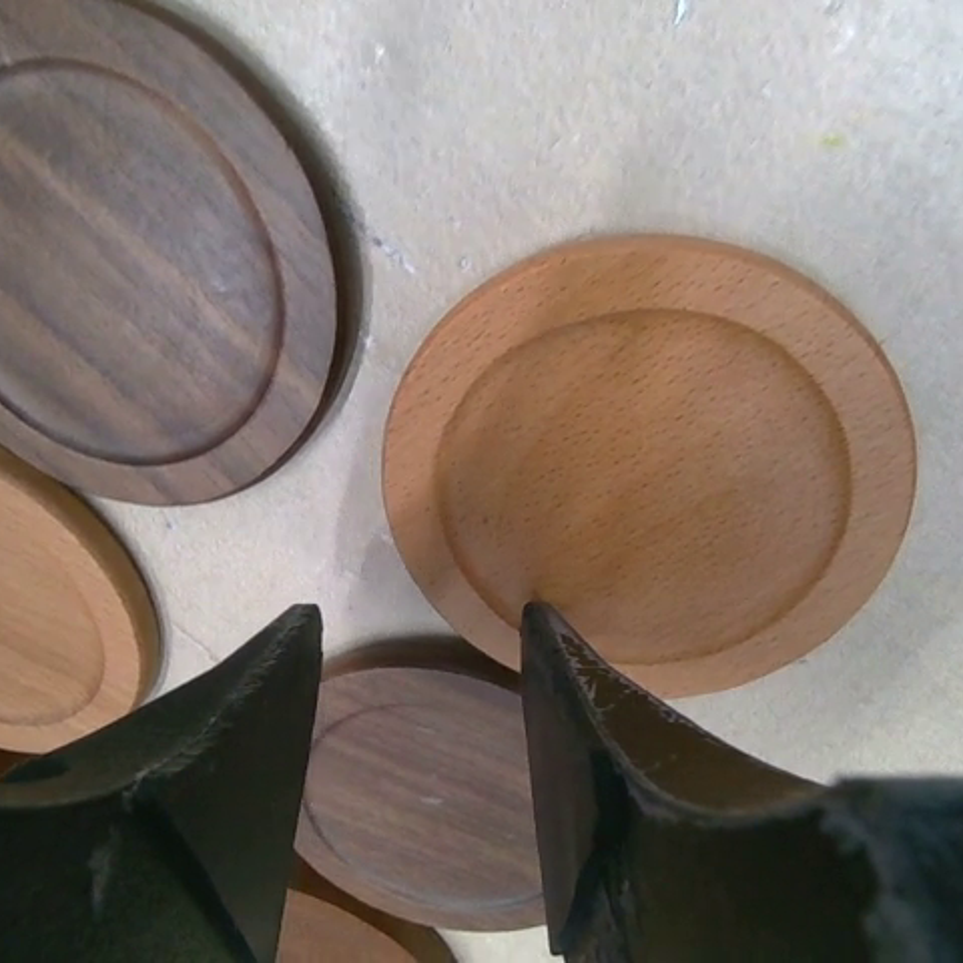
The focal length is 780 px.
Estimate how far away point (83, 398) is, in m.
0.148
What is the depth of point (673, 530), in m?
0.137
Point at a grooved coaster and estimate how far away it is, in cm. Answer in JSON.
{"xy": [651, 436], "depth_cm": 13.0}
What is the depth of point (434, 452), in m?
0.139
